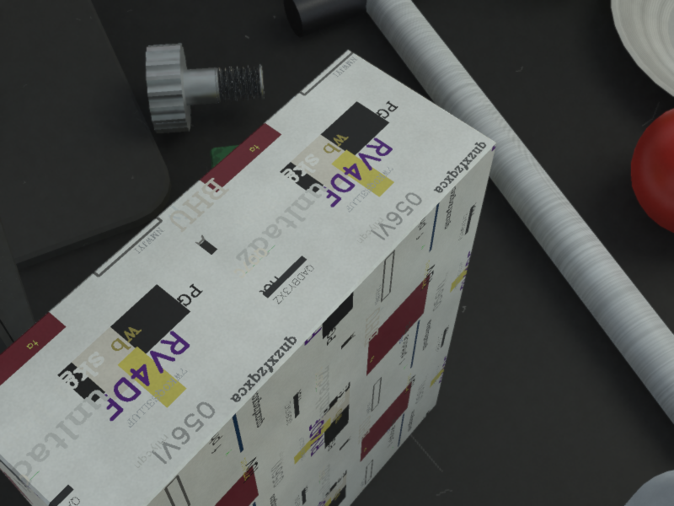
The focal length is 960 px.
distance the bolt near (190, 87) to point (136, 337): 12 in.
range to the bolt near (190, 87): 21 in.
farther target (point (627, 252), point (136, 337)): Point (627, 252).
